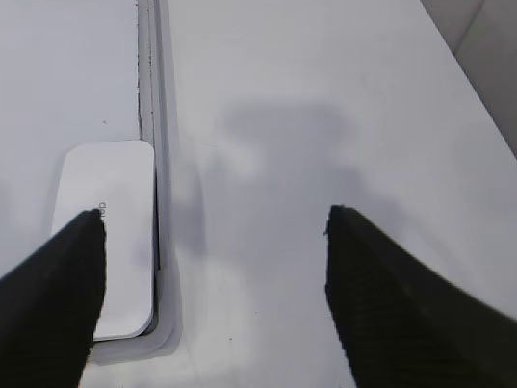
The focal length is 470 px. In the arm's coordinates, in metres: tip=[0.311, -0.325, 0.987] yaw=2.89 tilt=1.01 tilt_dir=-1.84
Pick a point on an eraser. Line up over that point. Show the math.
Eraser: at (116, 216)
Where the gripper would land: (203, 362)
Error right in the image ≈ -0.055 m
Error up in the image ≈ 0.077 m
Image right, in the arm's axes = (cos(yaw), sin(yaw)) = (cos(2.89), sin(2.89)) = (-0.969, 0.249)
Image up, in the arm's axes = (-sin(yaw), cos(yaw)) = (-0.249, -0.969)
Move = error right × image right + error up × image up = -0.055 × (-0.969, 0.249) + 0.077 × (-0.249, -0.969) = (0.034, -0.088) m
Target = tip + move = (0.311, -0.325) + (0.034, -0.088) = (0.345, -0.413) m
Distance to move = √(0.034² + (-0.088)²) = 0.094 m
Already lined up (within 0.02 m)? 0.094 ≥ 0.02, so no
